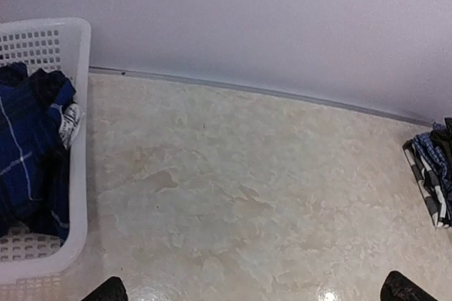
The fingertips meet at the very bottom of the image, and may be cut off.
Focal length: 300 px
fingertips—the plaid shirt at (13, 163) distance? Answer in a sentence.
The distance from the fingertips to the plaid shirt at (13, 163) is 26.7 cm.

to point at the basket at (38, 32) how must the gripper move in left right and up down
Answer in a sentence.
To line the gripper up with the basket at (38, 32), it should move 29.8 cm left and 8.9 cm up.

Tell me whether the jaws would still fall short of the basket at (38, 32) once pushed 70 cm along their axis. (yes/no)
no

